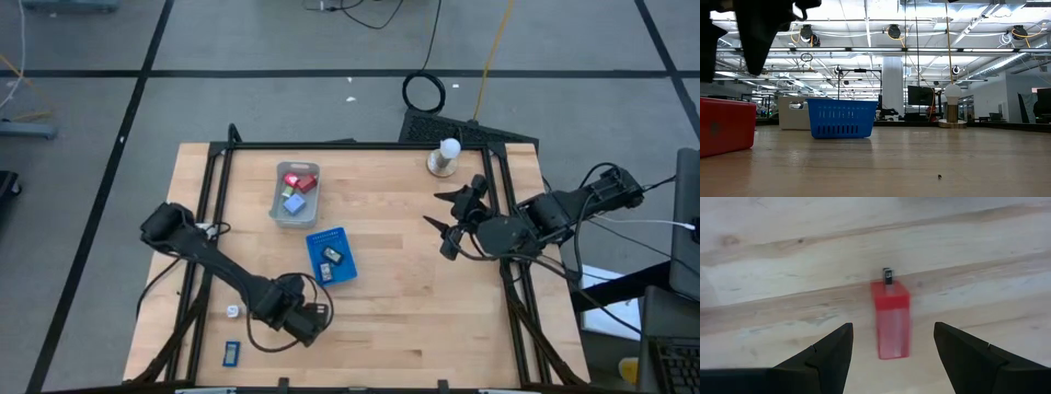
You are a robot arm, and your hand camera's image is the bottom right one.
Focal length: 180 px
range to the red translucent stick at pixel column 891, row 320: 5 inches.
length of the red translucent stick at pixel column 891, row 320: 3 inches.
gripper opening for the red translucent stick at pixel column 891, row 320: 1 inch.
